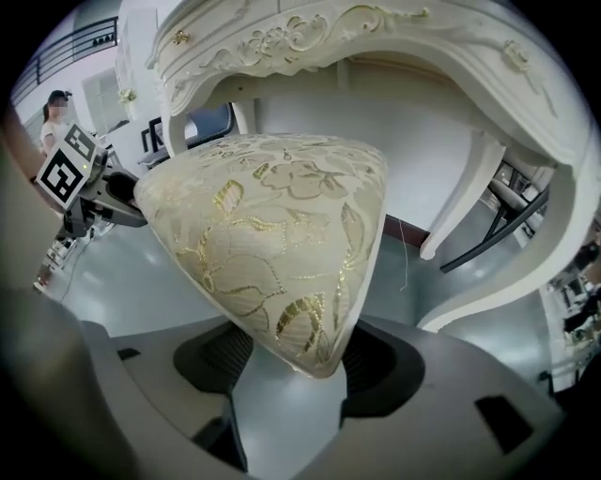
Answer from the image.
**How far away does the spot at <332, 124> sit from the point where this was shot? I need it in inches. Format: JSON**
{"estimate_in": 18.9}

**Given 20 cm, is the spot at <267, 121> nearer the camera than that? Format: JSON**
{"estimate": false}

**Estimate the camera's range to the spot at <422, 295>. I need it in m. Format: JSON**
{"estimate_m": 0.591}

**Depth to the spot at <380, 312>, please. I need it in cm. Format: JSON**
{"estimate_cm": 57.2}

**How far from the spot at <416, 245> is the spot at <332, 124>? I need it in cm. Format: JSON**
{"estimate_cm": 81.7}

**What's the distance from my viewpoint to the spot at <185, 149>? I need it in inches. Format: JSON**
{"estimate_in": 16.5}

